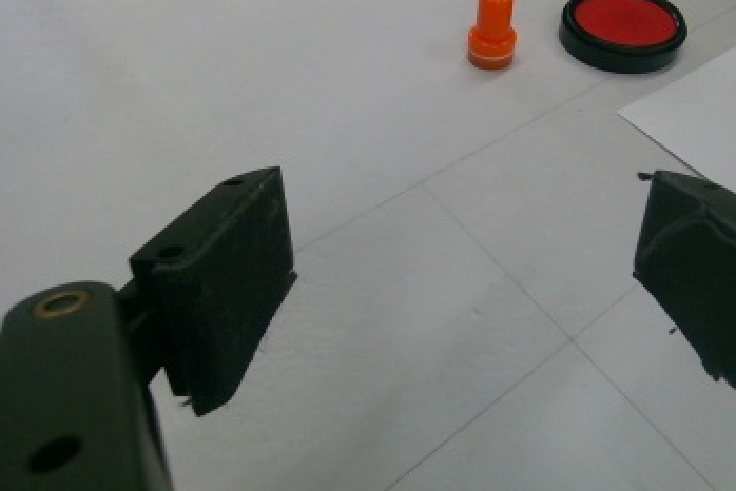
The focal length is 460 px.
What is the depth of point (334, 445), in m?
0.141
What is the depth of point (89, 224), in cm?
18.8
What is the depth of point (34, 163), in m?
0.208
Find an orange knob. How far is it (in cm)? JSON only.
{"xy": [492, 34], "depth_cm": 23.8}
